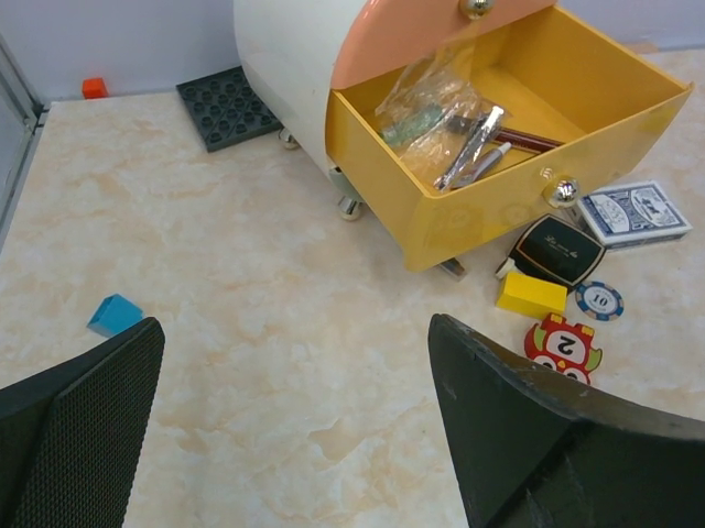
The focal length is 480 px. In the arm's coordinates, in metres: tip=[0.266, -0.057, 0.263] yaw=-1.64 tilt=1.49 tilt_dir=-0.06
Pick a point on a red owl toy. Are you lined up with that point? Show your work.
Red owl toy: at (557, 341)
Going straight down, the gripper lands at: (312, 486)
Error right in the image ≈ 0.202 m
Error up in the image ≈ 0.104 m
Image right, in the arm's axes = (cos(yaw), sin(yaw)) = (cos(-1.64), sin(-1.64)) = (-0.069, -0.998)
Image up, in the arm's axes = (-sin(yaw), cos(yaw)) = (0.998, -0.069)
Move = error right * image right + error up * image up = 0.202 * (-0.069, -0.998) + 0.104 * (0.998, -0.069) = (0.090, -0.209) m
Target = tip + move = (0.266, -0.057) + (0.090, -0.209) = (0.356, -0.266) m
Distance to move = sqrt(0.090^2 + (-0.209)^2) = 0.228 m
Lined up (within 0.02 m)? 0.228 >= 0.02, so no
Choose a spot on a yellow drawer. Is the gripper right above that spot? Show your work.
Yellow drawer: at (584, 96)
Going straight down, the gripper lands at: (312, 486)
Error right in the image ≈ 0.233 m
Error up in the image ≈ 0.273 m
Image right, in the arm's axes = (cos(yaw), sin(yaw)) = (cos(-1.64), sin(-1.64)) = (-0.069, -0.998)
Image up, in the arm's axes = (-sin(yaw), cos(yaw)) = (0.998, -0.069)
Move = error right * image right + error up * image up = 0.233 * (-0.069, -0.998) + 0.273 * (0.998, -0.069) = (0.256, -0.251) m
Target = tip + move = (0.266, -0.057) + (0.256, -0.251) = (0.522, -0.308) m
Distance to move = sqrt(0.256^2 + (-0.251)^2) = 0.359 m
Lined up (within 0.02 m)? 0.359 >= 0.02, so no
